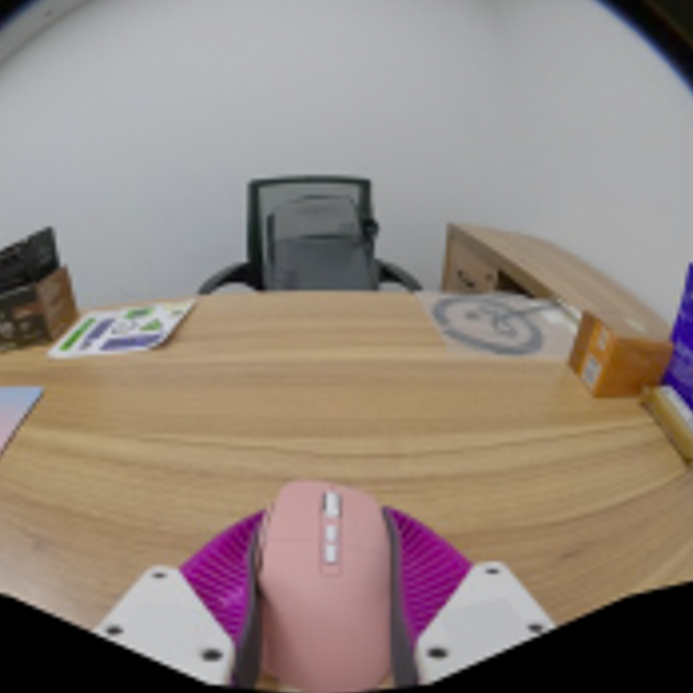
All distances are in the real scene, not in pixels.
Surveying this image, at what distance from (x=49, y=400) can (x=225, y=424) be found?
0.728 feet

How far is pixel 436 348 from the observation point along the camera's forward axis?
379mm

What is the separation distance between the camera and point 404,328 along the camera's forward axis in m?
0.417

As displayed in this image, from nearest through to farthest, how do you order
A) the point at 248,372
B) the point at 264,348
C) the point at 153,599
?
the point at 153,599 → the point at 248,372 → the point at 264,348

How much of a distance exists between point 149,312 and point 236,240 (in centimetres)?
117.7

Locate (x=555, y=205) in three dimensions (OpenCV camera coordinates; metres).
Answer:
(0.870, -0.604, 1.154)

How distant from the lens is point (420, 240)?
1.565 m

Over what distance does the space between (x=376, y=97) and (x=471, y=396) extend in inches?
58.33

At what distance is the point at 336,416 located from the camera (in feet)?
0.905

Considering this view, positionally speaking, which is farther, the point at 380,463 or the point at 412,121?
the point at 412,121

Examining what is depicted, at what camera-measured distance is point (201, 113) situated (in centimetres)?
120.6

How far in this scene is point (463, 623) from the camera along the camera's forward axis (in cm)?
6.3

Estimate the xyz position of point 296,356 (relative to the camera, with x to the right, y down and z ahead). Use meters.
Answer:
(-0.050, 0.010, 0.353)

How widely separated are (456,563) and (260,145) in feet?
5.290

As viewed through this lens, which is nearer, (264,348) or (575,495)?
(575,495)

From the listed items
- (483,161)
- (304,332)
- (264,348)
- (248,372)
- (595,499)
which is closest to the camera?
(595,499)

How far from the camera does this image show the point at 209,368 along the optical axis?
331 millimetres

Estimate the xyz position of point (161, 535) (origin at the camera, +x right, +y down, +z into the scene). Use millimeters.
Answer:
(-112, 114, 168)

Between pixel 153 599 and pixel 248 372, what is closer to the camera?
pixel 153 599

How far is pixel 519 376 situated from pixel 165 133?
1.697 meters

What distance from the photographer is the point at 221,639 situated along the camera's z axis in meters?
0.055

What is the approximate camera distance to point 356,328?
411mm

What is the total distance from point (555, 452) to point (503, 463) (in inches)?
2.23
